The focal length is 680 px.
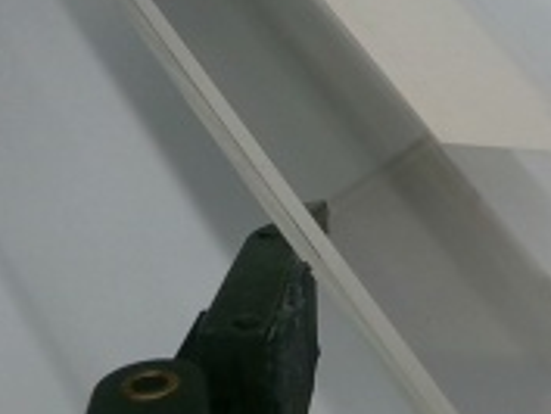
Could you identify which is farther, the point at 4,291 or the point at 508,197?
the point at 508,197

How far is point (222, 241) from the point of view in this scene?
0.801ft

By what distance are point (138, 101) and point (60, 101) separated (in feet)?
0.09

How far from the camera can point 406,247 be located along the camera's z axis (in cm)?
24.8

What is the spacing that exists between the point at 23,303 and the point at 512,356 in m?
0.16

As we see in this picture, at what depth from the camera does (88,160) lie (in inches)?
10.08

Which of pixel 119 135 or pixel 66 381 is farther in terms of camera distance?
pixel 119 135

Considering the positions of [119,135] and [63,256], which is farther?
[119,135]

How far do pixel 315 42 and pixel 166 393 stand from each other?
24.9 centimetres

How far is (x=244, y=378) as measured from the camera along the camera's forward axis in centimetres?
7.3

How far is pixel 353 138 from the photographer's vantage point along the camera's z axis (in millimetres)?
271

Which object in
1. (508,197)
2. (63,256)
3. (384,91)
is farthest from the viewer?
(384,91)

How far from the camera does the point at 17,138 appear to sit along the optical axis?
258 mm

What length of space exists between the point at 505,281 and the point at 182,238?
0.12 metres

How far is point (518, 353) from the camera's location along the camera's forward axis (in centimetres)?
22.9

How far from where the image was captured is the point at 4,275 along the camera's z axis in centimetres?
23.3

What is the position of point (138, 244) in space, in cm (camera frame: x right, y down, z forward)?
(-4.5, 1.3, 24.2)

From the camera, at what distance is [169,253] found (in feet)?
0.79

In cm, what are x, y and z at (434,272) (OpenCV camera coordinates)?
(5.9, 2.4, 24.3)

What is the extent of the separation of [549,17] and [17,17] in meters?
0.24

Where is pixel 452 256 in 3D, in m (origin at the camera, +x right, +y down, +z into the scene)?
(0.067, 0.019, 0.247)

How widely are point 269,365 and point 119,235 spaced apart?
0.18 metres

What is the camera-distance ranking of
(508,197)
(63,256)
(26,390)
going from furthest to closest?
(508,197) > (63,256) > (26,390)
